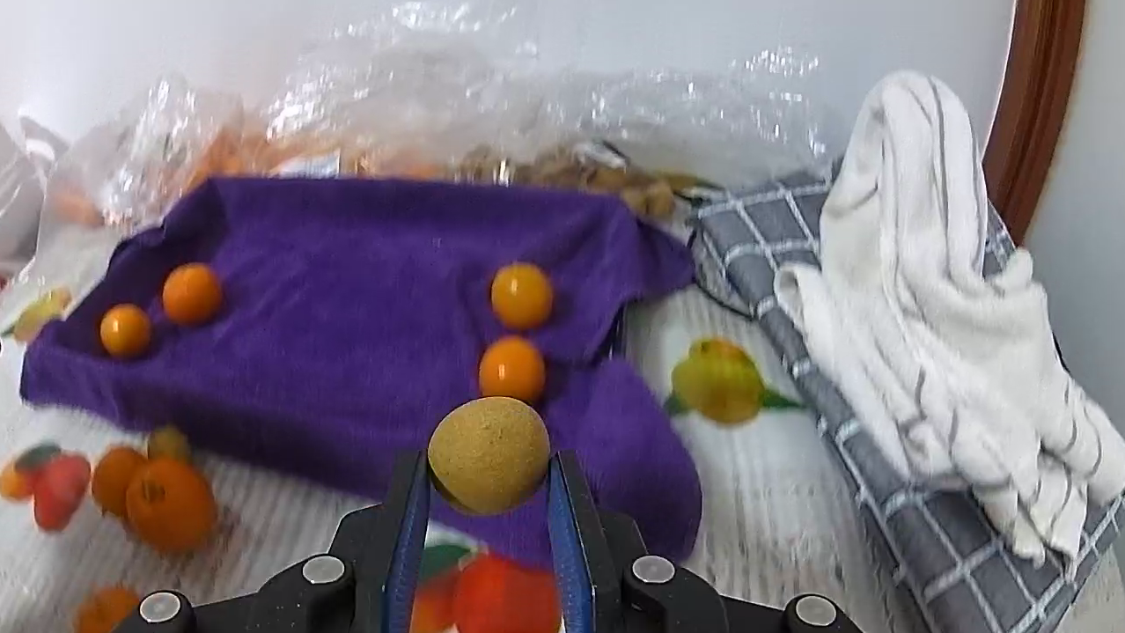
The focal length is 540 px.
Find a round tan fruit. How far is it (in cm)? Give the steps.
Location: (487, 452)
Endpoints: (435, 480), (546, 430)
Apparent size = √((546 - 435)² + (480 - 430)²) = 122 px
True size ≈ 2.6 cm
Distance from the camera = focal length · true size / apparent size = 540 · 2.6 / 122 = 11.5 cm
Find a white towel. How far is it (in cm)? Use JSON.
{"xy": [944, 294], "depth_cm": 18.0}
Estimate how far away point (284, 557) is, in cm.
20.3
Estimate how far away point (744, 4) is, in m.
0.343
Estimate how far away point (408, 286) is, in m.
0.324
